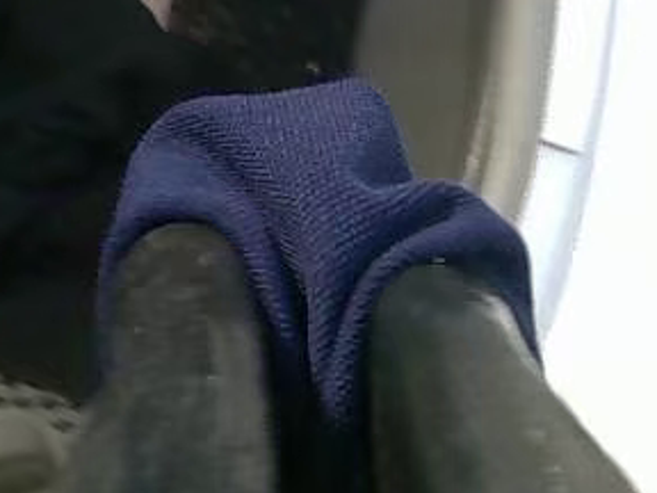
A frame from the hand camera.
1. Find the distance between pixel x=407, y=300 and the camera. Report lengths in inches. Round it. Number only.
3
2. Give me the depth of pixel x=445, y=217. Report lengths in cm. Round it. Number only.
9
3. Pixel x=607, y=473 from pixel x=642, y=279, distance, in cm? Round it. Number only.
21
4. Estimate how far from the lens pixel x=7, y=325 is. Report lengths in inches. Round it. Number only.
9
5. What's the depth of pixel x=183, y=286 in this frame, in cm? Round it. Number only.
7
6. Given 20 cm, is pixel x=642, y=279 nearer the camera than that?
No.
